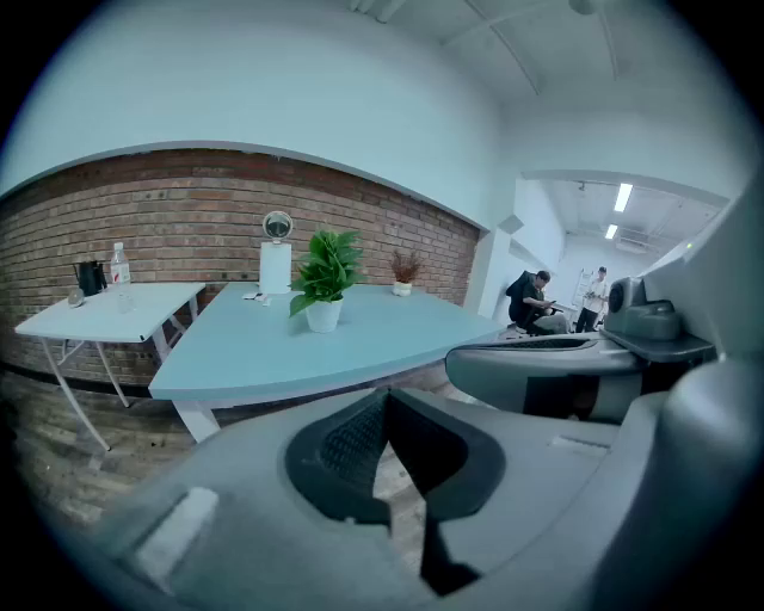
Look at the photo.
Check whether the width of the white pot @ (325,313) is under 3.4 cm.
no
Find the real distance, not the image one, between the white pot @ (325,313) and the plant @ (327,272). Roughly is fine.
Just about 11 cm.
